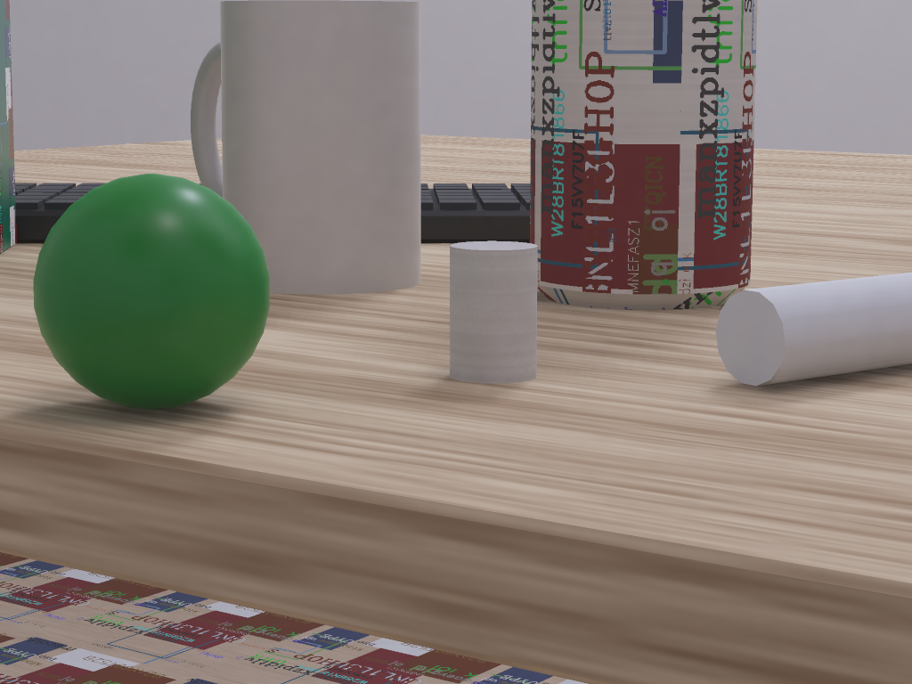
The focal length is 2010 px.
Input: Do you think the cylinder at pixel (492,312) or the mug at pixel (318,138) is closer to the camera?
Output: cylinder
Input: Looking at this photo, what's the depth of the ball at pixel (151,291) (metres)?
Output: 0.460
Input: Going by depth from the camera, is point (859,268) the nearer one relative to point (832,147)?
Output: Yes.
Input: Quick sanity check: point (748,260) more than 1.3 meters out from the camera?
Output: No.
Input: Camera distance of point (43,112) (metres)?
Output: 4.060
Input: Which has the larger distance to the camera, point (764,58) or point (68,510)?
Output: point (764,58)
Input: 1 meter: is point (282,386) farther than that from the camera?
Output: No.
